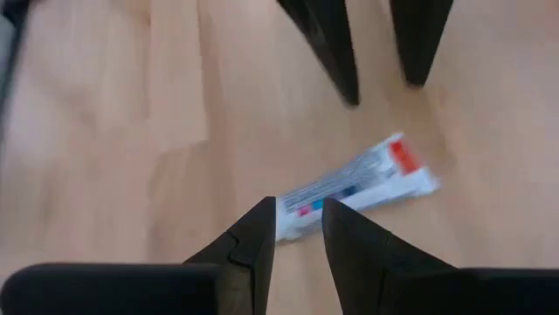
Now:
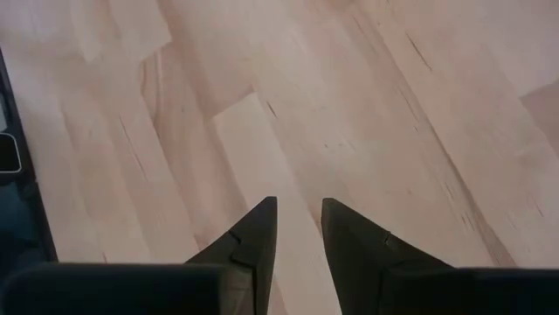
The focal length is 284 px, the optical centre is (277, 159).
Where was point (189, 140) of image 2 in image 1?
hidden
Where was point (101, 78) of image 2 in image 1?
[108, 154]
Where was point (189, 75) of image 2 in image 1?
[216, 191]
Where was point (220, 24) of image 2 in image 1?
[273, 141]
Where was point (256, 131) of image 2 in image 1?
[285, 301]
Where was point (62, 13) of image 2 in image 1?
[96, 69]
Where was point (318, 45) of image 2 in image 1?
[395, 211]
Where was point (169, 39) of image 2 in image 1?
[205, 138]
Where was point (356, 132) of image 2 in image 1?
out of view
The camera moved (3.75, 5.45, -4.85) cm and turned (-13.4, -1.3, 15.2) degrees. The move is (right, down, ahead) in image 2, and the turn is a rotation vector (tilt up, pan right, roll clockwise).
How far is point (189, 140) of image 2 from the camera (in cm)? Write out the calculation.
Same point in image 1: hidden, so can't triangulate
Depth ≈ 22.5 cm
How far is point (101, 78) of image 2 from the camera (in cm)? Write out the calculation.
Same point in image 1: (108, 154)
Lens distortion: small
Corrected for the turn = (108, 154) rotated by (13.4, 1.3, -15.2) degrees = (110, 132)
Disparity in y = 132 - 78 = 54 px
Pixels from centre = 132 - 159 = -27 px
Depth = (focal length × move down - pixels from centre × move ahead) / disparity = (284 × 5.45 - (-27) × (-4.85)) / 54 = (1547.8 - 130.95) / 54 = 1416.85 / 54 = 26.2 cm
